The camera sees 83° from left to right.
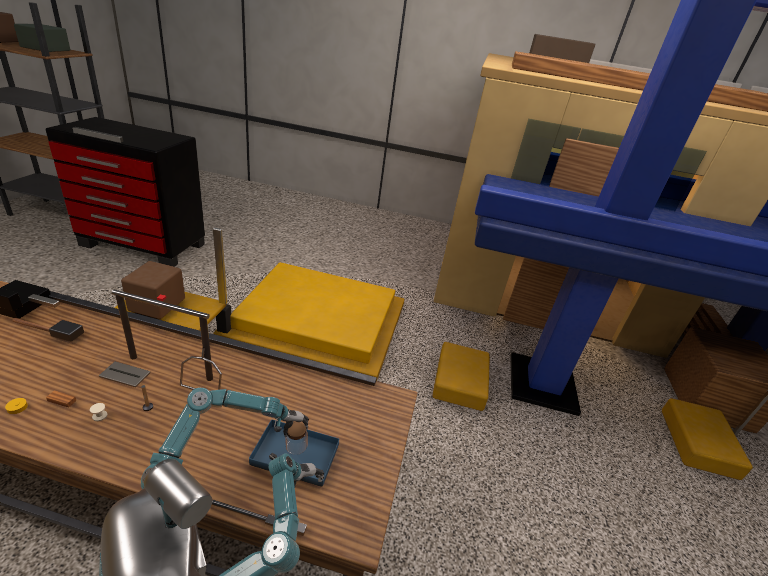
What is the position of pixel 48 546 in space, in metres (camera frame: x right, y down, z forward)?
(-1.823, 1.404, 2.380)

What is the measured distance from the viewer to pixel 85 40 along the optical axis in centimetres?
446.1

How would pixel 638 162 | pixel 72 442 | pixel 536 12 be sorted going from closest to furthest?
pixel 72 442, pixel 638 162, pixel 536 12

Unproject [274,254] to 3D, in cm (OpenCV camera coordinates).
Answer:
(-132.8, -40.6, 531.3)

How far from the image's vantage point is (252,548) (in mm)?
2508

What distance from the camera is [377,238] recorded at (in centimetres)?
604.6

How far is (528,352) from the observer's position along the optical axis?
4363mm

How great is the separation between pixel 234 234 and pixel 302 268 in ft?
4.89

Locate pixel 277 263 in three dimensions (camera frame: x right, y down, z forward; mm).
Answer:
(-1252, -288, 5148)

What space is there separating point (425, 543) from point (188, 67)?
6924mm

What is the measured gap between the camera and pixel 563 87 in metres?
3.56

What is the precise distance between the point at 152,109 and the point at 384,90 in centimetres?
380.7

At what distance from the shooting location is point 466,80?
18.874 ft

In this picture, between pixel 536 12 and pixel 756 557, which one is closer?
pixel 756 557

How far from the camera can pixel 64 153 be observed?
4263 mm

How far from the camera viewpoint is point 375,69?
233.66 inches

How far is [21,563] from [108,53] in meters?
6.82

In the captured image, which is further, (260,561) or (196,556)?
(196,556)

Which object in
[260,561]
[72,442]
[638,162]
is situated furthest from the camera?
[638,162]

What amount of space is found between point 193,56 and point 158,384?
5843 millimetres

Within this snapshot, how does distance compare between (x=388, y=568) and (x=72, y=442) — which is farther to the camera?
(x=388, y=568)

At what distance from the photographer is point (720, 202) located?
373.0 cm

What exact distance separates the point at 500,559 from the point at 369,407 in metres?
1.27
